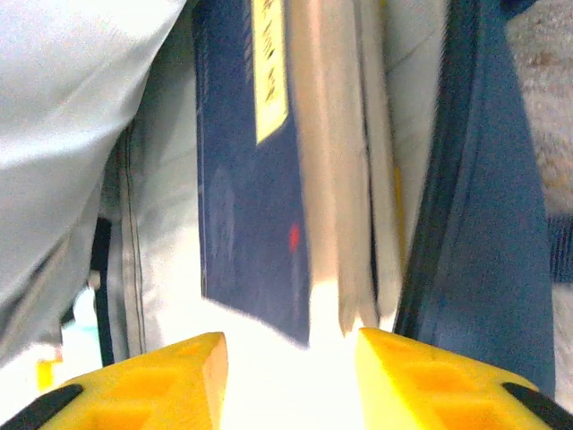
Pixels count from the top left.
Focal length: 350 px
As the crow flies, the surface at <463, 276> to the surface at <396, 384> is 37 millimeters.
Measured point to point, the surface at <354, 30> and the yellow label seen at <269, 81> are 36 millimeters apart.
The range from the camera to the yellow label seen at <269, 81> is 136 millimeters.
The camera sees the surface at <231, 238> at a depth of 180 millimeters.
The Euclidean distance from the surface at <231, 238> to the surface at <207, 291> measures 49 millimeters.
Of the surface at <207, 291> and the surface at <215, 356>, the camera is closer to the surface at <215, 356>.
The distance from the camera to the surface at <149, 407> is 58 millimeters.
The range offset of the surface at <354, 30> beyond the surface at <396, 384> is 58 millimeters.
